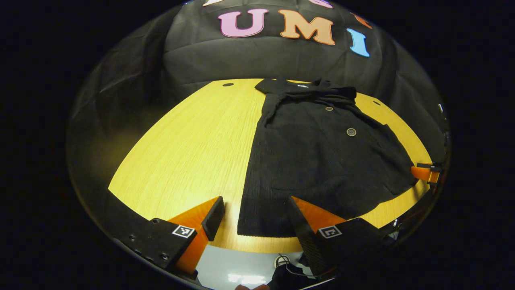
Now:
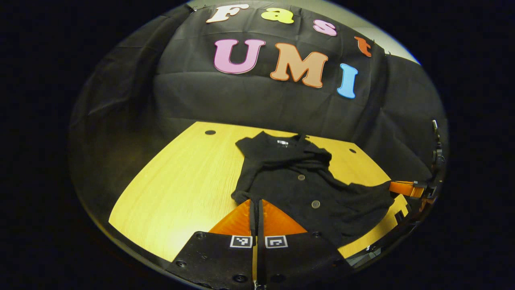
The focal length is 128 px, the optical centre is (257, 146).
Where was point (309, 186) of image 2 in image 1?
[339, 116]
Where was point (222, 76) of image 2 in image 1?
[232, 40]
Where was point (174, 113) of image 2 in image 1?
[189, 80]
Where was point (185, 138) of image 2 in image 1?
[202, 91]
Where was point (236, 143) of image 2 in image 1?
[256, 87]
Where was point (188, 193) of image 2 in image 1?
[203, 127]
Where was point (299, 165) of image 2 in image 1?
[324, 99]
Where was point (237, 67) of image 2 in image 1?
[246, 31]
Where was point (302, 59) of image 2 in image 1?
[308, 21]
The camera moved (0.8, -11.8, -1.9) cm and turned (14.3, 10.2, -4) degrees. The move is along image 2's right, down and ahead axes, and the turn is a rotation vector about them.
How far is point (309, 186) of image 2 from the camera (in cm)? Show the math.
Same point in image 1: (339, 116)
Lens distortion: too large to triangulate
Depth by eye: about 30.2 cm
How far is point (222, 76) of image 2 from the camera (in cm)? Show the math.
Same point in image 1: (232, 40)
Lens distortion: too large to triangulate
Depth by eye: about 62.3 cm
